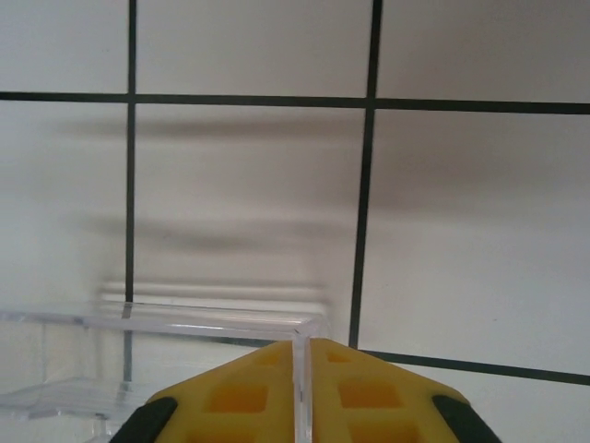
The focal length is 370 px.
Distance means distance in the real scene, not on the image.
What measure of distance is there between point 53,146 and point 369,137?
0.138 metres

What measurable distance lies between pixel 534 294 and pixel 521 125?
0.209 ft

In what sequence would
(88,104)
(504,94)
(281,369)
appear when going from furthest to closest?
(88,104) → (504,94) → (281,369)

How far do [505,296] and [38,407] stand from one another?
21.3 cm

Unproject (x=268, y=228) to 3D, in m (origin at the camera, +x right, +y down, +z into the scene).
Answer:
(-0.011, 0.001, 0.149)

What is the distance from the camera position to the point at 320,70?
141mm

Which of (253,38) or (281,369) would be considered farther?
(253,38)

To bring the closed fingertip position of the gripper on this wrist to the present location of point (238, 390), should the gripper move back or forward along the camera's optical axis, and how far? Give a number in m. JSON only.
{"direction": "back", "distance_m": 0.023}

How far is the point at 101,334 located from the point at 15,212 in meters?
0.069

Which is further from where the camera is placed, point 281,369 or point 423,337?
point 423,337

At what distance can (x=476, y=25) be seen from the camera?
5.18 inches

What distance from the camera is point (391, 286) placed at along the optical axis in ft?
0.473

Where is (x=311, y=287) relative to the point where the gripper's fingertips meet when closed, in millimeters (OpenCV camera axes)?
(5, -9, 56)

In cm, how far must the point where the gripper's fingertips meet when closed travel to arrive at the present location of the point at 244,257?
6.7

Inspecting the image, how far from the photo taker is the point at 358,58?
13.9 centimetres

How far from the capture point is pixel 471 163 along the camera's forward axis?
0.446ft

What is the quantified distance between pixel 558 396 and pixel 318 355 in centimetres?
11.9

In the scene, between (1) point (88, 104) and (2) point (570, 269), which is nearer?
(2) point (570, 269)

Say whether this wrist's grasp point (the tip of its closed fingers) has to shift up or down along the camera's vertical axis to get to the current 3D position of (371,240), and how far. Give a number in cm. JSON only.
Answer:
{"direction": "up", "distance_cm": 2.9}

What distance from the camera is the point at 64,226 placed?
0.163m

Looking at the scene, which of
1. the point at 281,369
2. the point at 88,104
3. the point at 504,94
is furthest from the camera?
the point at 88,104

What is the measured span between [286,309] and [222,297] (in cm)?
2.8

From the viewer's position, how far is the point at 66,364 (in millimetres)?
170

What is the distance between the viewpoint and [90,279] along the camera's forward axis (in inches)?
6.45

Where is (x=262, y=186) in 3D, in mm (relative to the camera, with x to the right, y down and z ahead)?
(-13, -16, 148)

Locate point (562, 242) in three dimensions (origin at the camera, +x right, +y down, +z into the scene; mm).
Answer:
(99, 6, 133)

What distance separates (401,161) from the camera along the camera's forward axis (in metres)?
0.140
